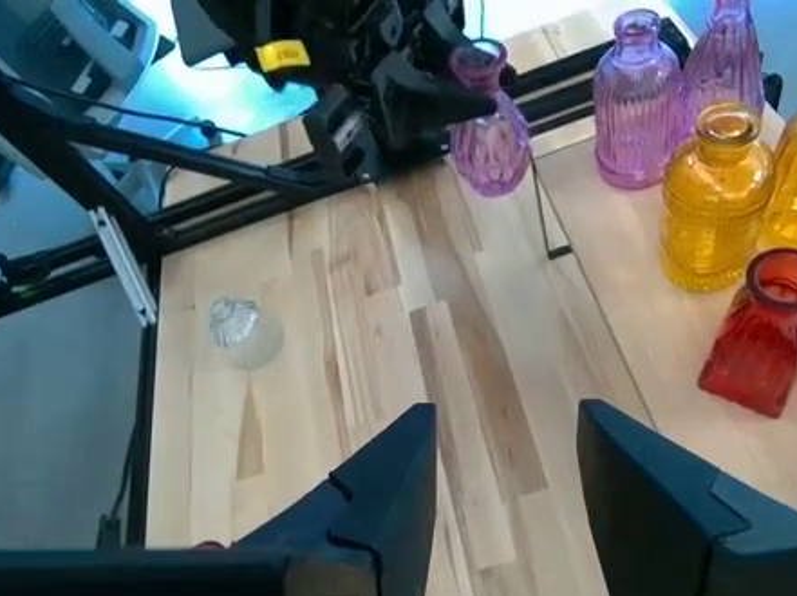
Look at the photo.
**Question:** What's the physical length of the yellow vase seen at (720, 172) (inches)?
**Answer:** around 4.9 inches

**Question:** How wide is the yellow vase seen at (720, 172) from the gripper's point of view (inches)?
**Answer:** around 2.4 inches

